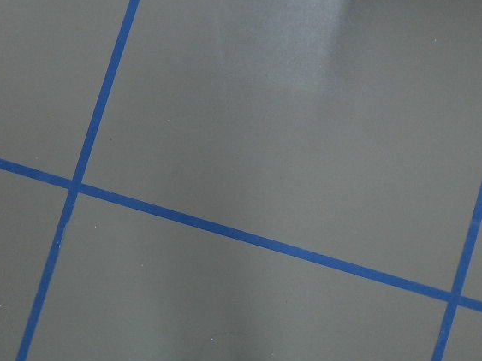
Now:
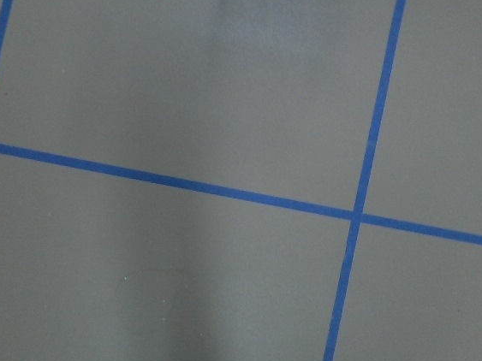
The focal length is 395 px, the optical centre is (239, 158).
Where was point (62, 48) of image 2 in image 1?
[169, 99]
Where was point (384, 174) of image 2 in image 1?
out of view
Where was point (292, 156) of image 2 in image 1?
[391, 229]
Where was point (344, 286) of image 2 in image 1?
out of view
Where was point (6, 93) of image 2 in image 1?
[110, 139]
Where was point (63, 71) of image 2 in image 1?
[168, 122]
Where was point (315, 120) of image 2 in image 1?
[418, 193]
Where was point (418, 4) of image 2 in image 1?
out of view
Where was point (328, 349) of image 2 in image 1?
out of view
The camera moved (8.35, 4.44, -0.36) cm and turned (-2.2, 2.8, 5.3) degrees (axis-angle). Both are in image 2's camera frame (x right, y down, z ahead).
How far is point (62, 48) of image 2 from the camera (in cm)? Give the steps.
In image 1: (169, 99)
Lens distortion: small
Corrected for the turn = (169, 99) rotated by (2.2, -2.8, -5.3) degrees = (142, 90)
Shift in x = 142 − 62 = 80 px
Pixels from centre = 142 − 239 = -97 px
Depth = (focal length × move right − pixels from centre × move ahead) ÷ shift = (395 × 8.35 − (-97) × (-0.36)) ÷ 80 = (3298.25 − 34.92) ÷ 80 = 3263.33 ÷ 80 = 40.8 cm
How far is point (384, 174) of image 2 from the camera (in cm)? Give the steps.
In image 1: out of view, so can't triangulate
Depth ≈ 41.4 cm
